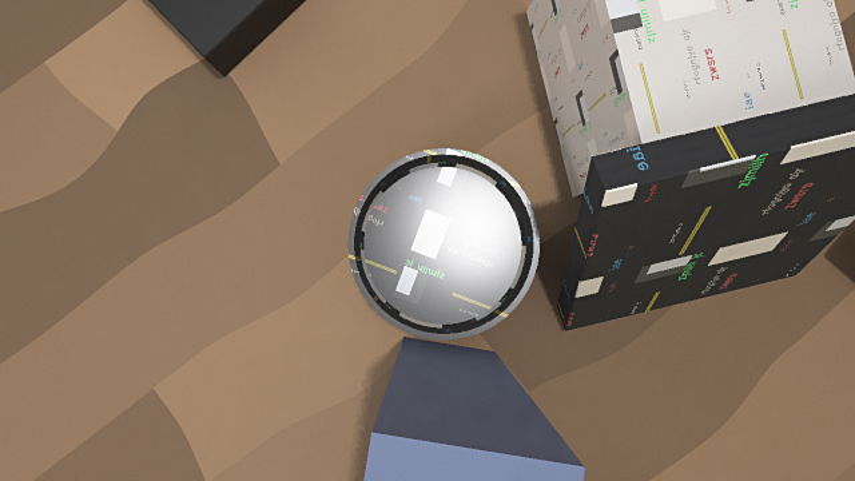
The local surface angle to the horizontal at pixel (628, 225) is 64°.
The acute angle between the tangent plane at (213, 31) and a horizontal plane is 0°.
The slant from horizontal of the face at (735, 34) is 0°.
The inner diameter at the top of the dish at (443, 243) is 0.083 m.
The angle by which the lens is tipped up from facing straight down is 2°.
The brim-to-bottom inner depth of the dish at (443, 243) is 0.023 m.
